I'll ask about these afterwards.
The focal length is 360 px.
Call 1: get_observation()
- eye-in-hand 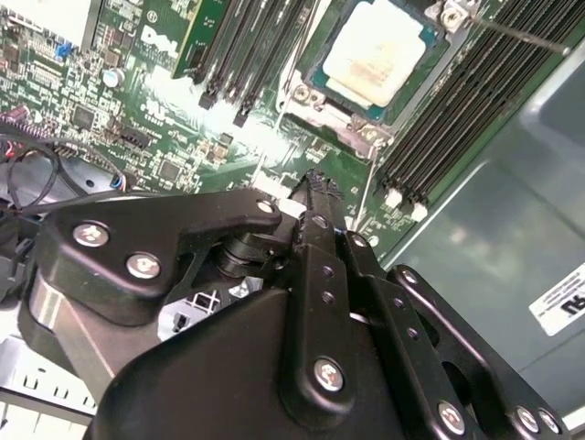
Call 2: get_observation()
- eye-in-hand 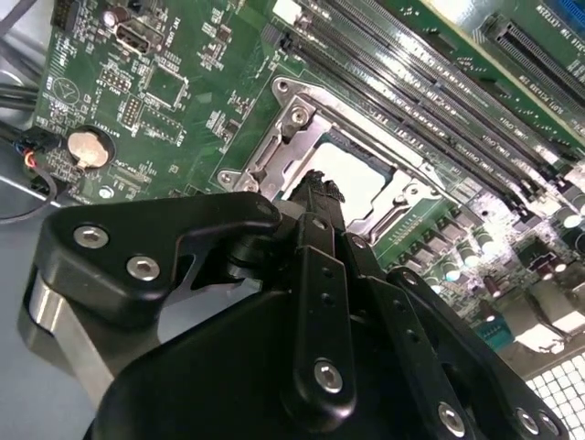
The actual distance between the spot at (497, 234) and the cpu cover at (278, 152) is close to 5.1 inches.
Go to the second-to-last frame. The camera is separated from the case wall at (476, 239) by 7.8 inches.
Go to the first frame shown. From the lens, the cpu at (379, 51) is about 7.4 inches away.
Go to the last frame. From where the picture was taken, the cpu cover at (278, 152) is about 6.8 inches away.
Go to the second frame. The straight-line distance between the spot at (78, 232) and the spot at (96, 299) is 0.5 inches.
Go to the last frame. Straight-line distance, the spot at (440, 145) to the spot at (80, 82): 6.7 inches.
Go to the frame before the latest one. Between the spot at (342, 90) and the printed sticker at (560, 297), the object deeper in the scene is the spot at (342, 90).
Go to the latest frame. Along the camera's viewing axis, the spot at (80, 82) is 6.6 inches out.
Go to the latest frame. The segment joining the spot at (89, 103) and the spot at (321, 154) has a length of 4.5 inches.
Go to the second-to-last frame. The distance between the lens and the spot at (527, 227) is 6.7 inches.
